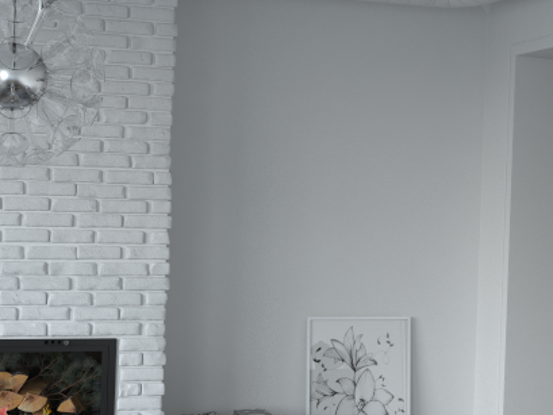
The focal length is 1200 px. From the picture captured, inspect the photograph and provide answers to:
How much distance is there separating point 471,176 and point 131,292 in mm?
2273

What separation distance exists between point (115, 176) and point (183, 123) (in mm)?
800

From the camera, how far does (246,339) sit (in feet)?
22.7

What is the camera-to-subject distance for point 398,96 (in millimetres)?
7101

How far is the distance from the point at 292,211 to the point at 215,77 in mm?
885

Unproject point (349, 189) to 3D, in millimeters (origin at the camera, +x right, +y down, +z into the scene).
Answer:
(431, -103, 7041)

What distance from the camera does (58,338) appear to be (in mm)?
6087

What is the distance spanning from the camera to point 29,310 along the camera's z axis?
6.04m

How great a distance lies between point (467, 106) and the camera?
23.7ft

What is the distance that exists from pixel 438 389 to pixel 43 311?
2.49m

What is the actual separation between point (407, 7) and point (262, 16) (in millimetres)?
889

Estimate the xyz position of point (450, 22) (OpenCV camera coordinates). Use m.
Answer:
(1.05, -1.12, 7.17)

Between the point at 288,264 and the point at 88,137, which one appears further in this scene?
the point at 288,264

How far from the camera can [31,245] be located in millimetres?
6043

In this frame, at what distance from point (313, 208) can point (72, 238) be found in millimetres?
1534

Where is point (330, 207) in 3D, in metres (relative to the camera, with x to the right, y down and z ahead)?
(0.32, 0.00, 7.02)

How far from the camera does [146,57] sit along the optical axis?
6138 millimetres

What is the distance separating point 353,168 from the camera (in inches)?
277

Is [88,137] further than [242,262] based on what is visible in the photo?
No

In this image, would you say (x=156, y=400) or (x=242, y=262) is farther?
(x=242, y=262)

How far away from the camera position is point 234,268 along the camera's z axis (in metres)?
6.89
